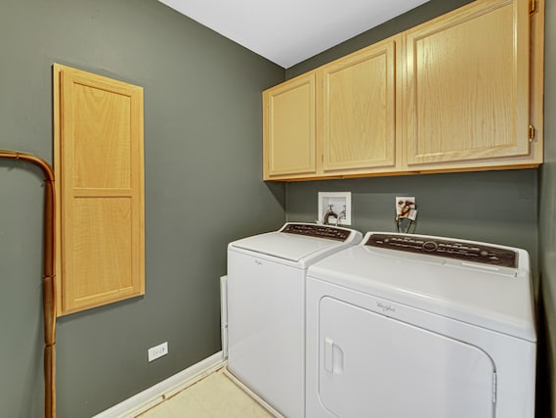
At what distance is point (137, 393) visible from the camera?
1.53 meters

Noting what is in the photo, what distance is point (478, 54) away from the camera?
3.98 ft

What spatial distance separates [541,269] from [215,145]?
2.00 metres

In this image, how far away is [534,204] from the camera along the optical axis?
134 centimetres

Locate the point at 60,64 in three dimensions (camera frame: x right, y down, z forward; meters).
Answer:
(-1.09, -0.72, 1.22)

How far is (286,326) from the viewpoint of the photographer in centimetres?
139

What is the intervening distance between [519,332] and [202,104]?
2003 millimetres

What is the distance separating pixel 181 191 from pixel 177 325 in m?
0.93

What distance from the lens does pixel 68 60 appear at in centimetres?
125

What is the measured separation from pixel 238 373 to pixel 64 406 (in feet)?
3.13

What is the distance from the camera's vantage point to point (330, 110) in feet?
5.73

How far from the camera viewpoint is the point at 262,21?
1.75m

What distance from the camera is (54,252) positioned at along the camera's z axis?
1.19 metres

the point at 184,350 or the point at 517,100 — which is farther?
the point at 184,350

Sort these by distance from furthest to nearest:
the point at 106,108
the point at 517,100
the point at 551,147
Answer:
the point at 106,108, the point at 517,100, the point at 551,147

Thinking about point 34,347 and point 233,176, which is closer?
point 34,347

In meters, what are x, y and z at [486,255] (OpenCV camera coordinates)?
(1.03, 0.23, 1.25)

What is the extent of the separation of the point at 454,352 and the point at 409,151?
1.01 metres

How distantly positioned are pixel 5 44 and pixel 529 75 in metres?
2.31

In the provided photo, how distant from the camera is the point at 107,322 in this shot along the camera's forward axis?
4.64ft

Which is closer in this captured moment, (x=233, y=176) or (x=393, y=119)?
(x=393, y=119)

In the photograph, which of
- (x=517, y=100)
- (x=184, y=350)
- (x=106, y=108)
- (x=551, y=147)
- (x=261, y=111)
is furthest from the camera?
(x=261, y=111)

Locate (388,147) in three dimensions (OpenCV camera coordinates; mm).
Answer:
(666, -373, 1508)
